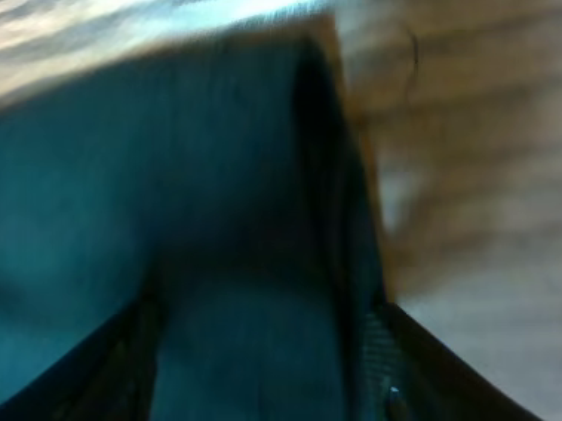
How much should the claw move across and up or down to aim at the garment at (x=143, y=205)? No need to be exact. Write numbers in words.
left by twenty-three millimetres, up by twenty-one millimetres
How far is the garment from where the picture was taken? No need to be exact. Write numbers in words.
ninety-six millimetres
